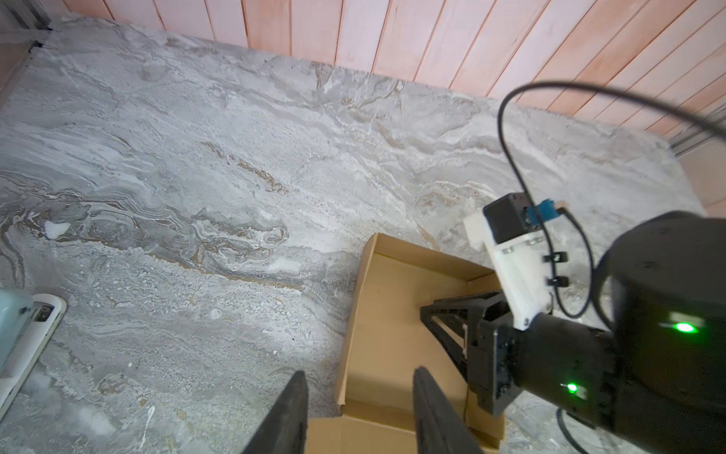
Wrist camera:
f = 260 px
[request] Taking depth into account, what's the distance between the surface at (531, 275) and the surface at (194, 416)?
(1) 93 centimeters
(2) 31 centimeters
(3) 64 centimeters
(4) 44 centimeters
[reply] 2
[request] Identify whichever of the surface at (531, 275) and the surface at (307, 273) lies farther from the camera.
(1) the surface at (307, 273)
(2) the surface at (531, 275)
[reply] 1
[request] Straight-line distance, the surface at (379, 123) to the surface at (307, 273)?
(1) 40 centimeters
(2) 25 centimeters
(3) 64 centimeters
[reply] 2
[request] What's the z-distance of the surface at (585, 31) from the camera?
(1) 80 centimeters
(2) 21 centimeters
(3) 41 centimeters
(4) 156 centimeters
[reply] 3
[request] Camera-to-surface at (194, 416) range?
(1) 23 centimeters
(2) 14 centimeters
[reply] 1
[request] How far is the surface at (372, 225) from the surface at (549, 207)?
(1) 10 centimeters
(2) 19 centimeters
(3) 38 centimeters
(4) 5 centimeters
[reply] 2
